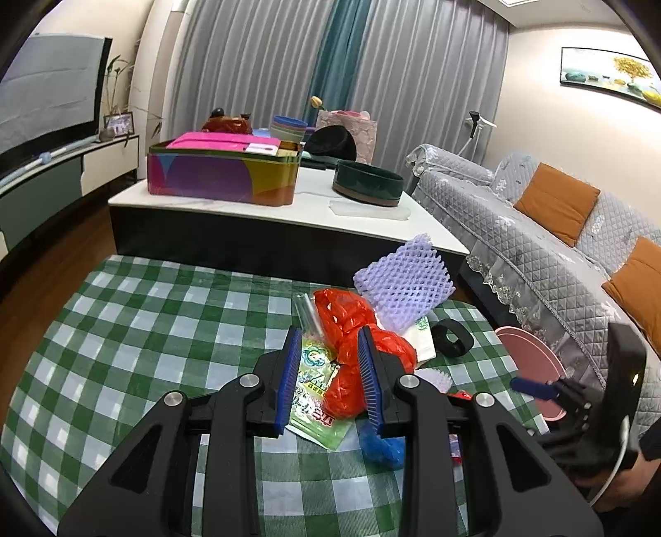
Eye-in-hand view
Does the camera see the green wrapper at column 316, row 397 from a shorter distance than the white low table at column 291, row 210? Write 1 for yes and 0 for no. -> 1
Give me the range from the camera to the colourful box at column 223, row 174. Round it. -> 0.31 m
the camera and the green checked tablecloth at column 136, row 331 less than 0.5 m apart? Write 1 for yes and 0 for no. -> 1
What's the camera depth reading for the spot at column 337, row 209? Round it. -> 0.38 m
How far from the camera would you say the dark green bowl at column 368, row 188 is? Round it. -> 0.44 m
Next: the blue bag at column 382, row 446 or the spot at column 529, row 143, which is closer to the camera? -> the blue bag at column 382, row 446
